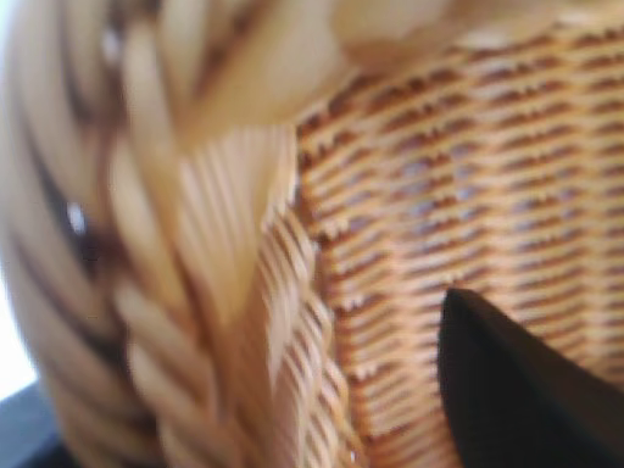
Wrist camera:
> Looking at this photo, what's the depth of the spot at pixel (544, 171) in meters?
0.141 metres.
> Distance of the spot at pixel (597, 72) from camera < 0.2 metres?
Yes.
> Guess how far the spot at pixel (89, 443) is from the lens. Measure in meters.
0.076 metres.
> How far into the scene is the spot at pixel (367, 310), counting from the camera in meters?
0.147 metres.
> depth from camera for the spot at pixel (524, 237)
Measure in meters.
0.147 metres.
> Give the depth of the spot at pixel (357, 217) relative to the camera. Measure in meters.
0.139 metres.
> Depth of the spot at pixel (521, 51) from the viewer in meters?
0.134 metres.
